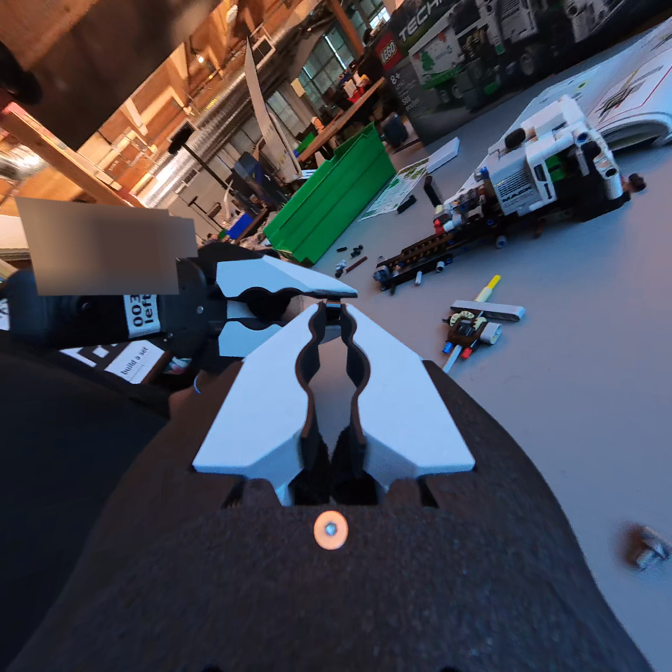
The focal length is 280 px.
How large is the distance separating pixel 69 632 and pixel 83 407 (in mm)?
274

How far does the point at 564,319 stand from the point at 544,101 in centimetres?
34.9

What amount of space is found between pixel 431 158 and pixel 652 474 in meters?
0.51

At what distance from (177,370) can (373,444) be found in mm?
732

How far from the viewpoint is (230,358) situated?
193 mm

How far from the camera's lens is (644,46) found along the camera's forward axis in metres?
0.26

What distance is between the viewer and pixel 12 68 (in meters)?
2.43

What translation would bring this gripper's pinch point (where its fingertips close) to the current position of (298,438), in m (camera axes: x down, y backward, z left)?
(0.041, 0.082, 0.009)

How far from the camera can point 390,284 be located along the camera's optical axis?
1.086 ft

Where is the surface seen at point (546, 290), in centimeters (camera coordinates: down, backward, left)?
(-3.1, -19.5, -14.6)

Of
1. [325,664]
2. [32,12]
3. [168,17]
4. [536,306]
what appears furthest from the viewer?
[168,17]

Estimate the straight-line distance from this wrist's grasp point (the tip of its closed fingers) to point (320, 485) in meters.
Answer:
0.14

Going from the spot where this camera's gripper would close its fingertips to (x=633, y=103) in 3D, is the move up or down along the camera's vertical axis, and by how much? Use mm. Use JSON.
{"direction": "up", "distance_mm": 159}

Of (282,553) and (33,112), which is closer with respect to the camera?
(282,553)

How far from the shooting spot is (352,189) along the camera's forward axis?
570 mm

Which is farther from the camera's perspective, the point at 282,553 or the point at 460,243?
the point at 460,243

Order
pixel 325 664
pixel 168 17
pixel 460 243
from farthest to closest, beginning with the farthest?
pixel 168 17
pixel 460 243
pixel 325 664

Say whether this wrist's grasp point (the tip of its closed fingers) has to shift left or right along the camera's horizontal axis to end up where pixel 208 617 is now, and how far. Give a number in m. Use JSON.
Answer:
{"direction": "left", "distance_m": 0.017}

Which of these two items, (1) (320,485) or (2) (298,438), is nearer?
(2) (298,438)

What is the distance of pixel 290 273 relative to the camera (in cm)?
16.8

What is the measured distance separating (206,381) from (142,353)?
0.49 m

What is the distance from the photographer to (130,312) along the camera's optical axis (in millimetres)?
194

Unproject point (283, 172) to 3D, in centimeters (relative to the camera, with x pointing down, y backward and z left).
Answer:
(-75.5, -130.4, 24.2)

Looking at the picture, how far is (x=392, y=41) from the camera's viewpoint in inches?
17.99

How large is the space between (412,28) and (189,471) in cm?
63.5

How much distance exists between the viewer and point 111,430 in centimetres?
24.3

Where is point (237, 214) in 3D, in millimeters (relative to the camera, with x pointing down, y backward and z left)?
(-1354, -3139, 1101)
